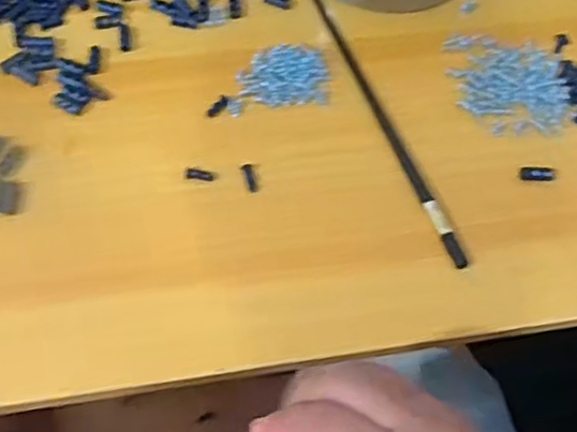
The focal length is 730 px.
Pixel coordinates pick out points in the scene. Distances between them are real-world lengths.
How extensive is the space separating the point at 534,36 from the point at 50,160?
1.059 ft

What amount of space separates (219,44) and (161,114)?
2.49 inches

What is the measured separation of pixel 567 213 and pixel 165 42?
0.850ft

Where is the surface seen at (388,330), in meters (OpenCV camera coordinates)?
(0.050, 0.058, 0.395)

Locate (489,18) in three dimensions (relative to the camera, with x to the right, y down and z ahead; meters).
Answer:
(0.134, -0.134, 0.495)

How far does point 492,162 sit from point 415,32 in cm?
10.5

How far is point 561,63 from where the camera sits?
0.48 metres

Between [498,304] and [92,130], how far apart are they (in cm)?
24.4

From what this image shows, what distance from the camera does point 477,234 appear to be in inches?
16.58

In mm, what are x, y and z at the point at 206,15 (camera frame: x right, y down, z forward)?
(-54, -131, 463)

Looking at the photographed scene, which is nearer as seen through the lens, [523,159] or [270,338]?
[270,338]

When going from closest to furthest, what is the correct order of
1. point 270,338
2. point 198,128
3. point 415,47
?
point 270,338, point 198,128, point 415,47

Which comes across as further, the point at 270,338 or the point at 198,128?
the point at 198,128

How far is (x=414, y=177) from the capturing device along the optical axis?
1.405 ft

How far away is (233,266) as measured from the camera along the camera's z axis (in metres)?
0.40

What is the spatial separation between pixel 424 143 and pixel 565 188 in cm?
8.4

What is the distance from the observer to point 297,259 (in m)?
0.40

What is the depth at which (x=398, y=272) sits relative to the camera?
40.6 cm

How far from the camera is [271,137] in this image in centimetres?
43.1

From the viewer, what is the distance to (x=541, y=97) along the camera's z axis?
46.2 centimetres

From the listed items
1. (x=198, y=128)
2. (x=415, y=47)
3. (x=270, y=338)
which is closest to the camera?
(x=270, y=338)

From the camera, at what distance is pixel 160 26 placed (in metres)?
0.46
